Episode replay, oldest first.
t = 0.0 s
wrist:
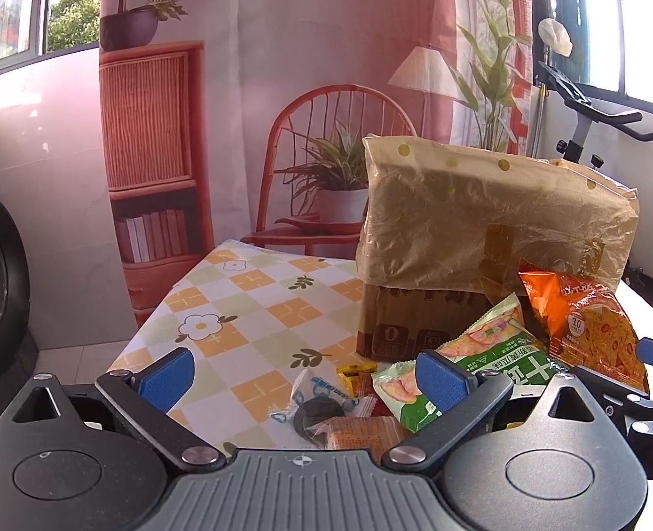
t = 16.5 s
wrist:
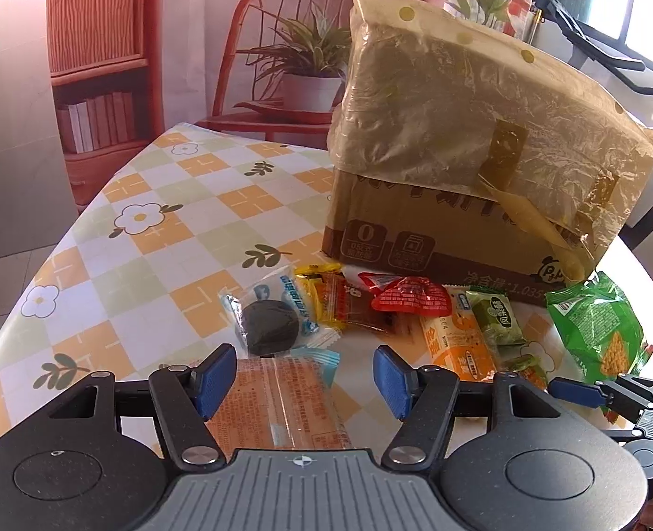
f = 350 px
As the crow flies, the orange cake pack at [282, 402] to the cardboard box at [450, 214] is 19.9 centimetres.
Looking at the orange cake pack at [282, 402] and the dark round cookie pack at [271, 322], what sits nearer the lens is the orange cake pack.
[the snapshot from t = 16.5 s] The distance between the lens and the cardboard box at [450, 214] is 27.8 centimetres.
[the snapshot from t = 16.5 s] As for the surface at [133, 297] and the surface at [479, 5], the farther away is the surface at [479, 5].
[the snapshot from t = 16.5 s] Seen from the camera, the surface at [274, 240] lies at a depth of 33.9 centimetres.
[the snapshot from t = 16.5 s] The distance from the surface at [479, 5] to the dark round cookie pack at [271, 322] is 98.7 centimetres.
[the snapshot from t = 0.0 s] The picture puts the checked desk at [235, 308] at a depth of 45.8 centimetres.
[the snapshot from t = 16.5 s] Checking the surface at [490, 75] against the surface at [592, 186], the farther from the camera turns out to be the surface at [592, 186].
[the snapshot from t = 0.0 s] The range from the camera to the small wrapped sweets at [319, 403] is 29.4 centimetres.
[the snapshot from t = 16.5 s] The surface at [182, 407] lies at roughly 7.4 centimetres from the camera.
